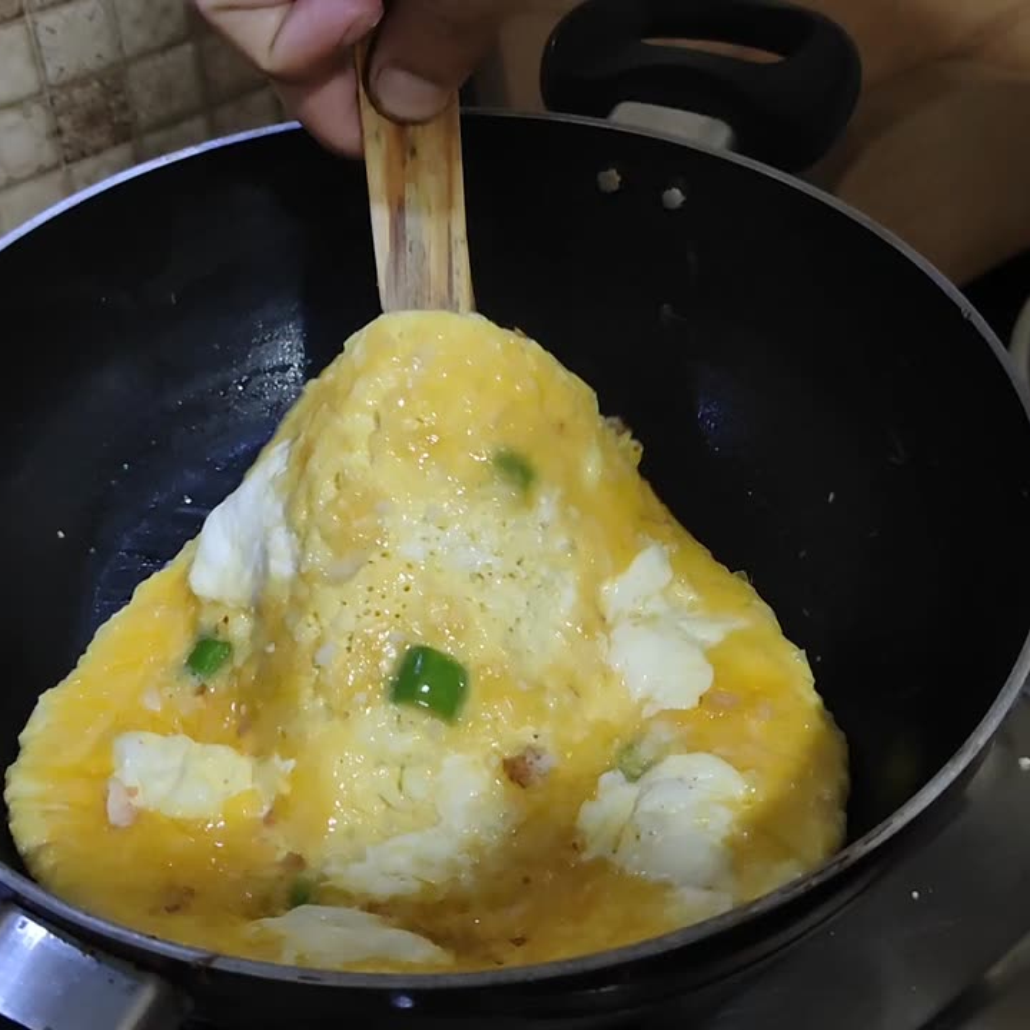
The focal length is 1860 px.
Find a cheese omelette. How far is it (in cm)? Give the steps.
Pixel: (431, 693)
Endpoints: (20, 744), (797, 650)
Span in pixels = √((797 - 20)² + (744 - 650)²) = 783 px
True span ≈ 18.5 cm
Distance from the camera = focal length · true span / span in pixels = 1860 · 18.5 / 783 = 43.9 cm
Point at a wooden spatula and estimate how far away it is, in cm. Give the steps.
Pixel: (417, 208)
Endpoints: (365, 47), (432, 308)
Span in pixels = √((432 - 365)² + (308 - 47)²) = 269 px
True span ≈ 6.5 cm
Distance from the camera = focal length · true span / span in pixels = 1860 · 6.5 / 269 = 44.9 cm
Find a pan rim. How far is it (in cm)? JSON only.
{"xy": [491, 977], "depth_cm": 32.4}
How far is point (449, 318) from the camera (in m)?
0.455
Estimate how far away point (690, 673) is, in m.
0.451
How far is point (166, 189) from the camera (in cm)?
46.8
